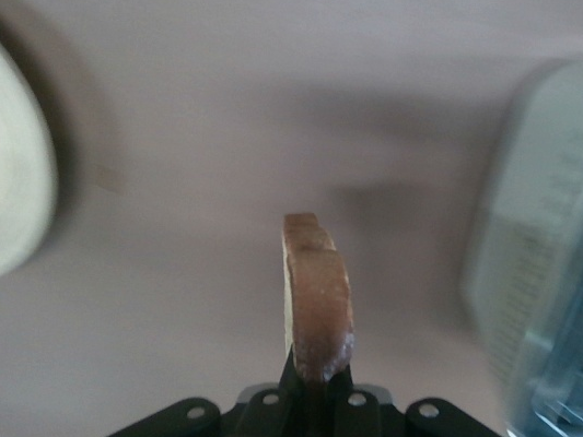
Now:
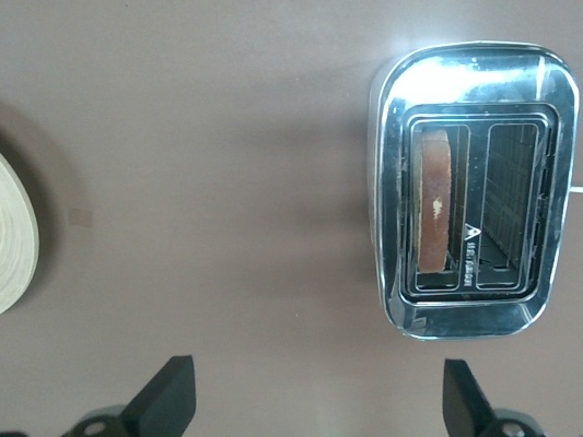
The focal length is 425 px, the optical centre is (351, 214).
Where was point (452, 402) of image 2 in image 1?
on the gripper
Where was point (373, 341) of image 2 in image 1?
hidden
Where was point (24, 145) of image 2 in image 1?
[57, 73]
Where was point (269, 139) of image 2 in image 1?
[375, 131]
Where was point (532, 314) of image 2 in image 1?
out of view
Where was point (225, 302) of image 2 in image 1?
[266, 318]
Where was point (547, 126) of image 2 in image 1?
out of view
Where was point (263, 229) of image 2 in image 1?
[335, 244]
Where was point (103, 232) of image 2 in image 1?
[134, 202]
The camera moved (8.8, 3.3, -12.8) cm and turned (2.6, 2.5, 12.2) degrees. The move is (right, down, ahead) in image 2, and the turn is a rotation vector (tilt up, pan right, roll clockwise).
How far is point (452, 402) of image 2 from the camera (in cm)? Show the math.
In image 1: it moves with the camera, so can't triangulate
Depth ≈ 13.7 cm
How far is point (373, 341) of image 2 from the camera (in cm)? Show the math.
In image 1: hidden, so can't triangulate
Depth ≈ 59.3 cm
